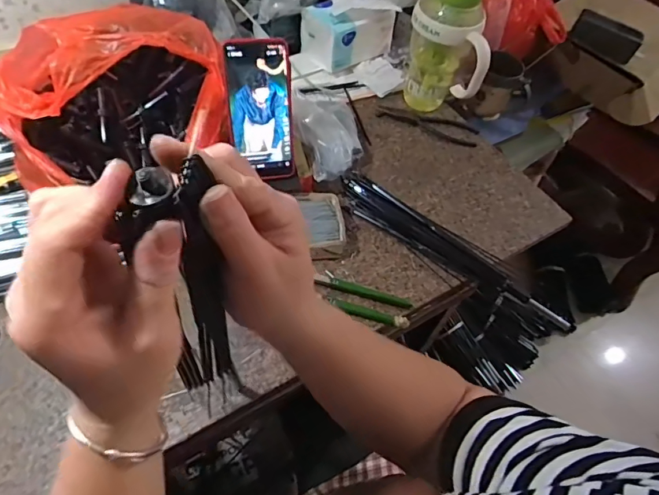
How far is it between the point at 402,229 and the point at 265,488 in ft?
2.797

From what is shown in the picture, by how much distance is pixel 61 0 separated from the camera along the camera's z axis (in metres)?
0.709

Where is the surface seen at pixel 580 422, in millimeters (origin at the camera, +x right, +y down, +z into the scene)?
(771, 538, 1398)

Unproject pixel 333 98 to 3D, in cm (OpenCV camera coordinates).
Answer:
(0.7, -25.9, 78.8)

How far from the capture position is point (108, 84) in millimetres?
601

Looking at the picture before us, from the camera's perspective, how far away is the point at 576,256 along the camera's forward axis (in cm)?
163.0

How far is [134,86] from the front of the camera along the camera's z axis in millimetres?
603

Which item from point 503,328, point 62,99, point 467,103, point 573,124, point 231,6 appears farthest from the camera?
point 503,328

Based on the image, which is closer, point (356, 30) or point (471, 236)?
point (471, 236)

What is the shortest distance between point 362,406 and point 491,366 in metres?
1.040

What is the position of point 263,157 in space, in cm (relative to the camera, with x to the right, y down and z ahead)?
(-8.4, -11.5, 58.1)

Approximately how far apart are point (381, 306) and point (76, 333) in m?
0.425

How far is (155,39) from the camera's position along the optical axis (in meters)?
0.544

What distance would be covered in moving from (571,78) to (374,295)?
766 mm

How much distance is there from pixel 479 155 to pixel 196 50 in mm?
470

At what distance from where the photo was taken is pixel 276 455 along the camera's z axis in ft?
3.917

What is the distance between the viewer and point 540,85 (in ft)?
3.601

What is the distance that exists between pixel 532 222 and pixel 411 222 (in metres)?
0.193

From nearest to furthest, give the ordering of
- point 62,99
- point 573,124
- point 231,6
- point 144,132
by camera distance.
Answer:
point 62,99 < point 144,132 < point 231,6 < point 573,124

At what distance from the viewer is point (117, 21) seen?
0.555 metres

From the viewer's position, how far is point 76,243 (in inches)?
6.92

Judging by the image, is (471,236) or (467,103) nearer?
(471,236)

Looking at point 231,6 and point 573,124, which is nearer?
point 231,6
